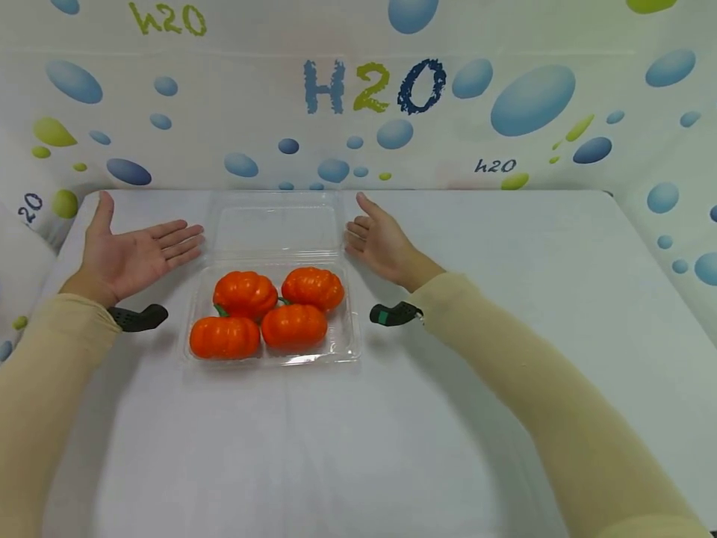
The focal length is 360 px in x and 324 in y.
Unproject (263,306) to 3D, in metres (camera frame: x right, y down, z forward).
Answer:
(-0.124, 0.054, 0.461)

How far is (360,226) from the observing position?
1.852 feet

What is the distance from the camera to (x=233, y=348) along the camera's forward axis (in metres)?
0.408

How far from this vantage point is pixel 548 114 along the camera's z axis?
59.6cm

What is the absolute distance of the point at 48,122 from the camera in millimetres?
524

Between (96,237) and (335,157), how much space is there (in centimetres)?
37.4

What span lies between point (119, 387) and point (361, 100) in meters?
0.532

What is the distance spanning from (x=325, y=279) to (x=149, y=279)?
22.5cm

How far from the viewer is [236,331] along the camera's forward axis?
414mm

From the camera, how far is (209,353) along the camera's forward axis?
404 millimetres

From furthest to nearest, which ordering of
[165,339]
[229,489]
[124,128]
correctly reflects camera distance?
1. [124,128]
2. [165,339]
3. [229,489]

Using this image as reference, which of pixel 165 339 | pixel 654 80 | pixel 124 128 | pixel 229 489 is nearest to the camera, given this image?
pixel 229 489

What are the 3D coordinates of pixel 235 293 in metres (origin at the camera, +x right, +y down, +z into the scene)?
(-0.155, 0.035, 0.448)

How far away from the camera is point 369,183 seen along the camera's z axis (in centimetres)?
67.6

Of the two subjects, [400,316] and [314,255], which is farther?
[314,255]

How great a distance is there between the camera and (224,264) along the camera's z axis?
0.564 meters

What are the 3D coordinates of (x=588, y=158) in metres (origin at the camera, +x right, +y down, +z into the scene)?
(0.465, -0.248, 0.730)

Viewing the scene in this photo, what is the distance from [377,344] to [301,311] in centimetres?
13.5

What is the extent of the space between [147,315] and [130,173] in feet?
1.080

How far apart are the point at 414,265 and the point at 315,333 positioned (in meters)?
0.154

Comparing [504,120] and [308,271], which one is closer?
[308,271]

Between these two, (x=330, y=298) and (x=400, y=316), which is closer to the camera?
(x=400, y=316)

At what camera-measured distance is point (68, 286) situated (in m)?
0.385
